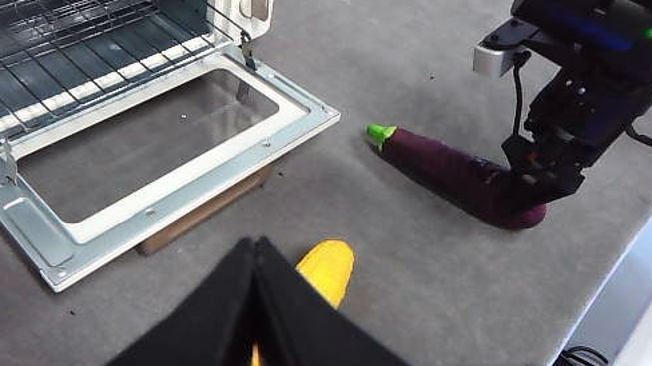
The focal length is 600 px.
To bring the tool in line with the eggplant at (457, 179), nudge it right.
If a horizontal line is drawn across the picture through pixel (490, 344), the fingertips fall above it.
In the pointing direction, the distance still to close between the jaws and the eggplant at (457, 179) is 38.1 centimetres.
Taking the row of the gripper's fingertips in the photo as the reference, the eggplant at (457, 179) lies above it.
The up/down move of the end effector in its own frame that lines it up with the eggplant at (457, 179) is 15.2 centimetres down.
